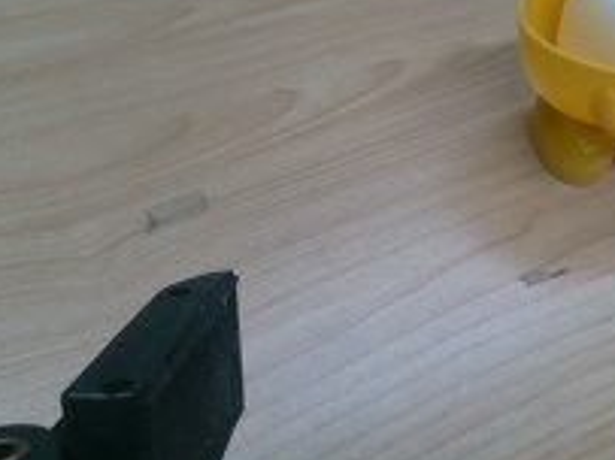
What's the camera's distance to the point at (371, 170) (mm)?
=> 242 millimetres
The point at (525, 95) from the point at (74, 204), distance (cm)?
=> 18.0 centimetres
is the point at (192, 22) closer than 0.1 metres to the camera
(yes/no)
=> No
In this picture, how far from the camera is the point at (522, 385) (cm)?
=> 19.2 centimetres
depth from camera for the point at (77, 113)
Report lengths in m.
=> 0.251 metres
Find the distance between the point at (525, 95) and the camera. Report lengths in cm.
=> 27.3 centimetres
